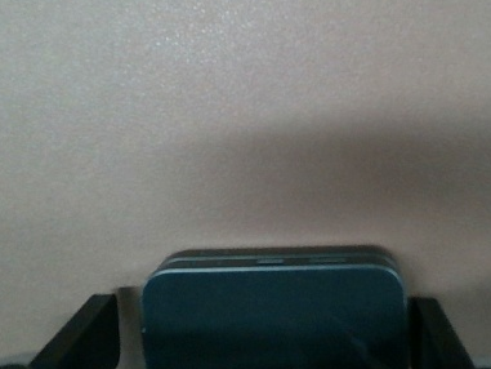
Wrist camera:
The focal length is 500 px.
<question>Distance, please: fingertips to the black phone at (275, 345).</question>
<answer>About 2.9 cm.</answer>
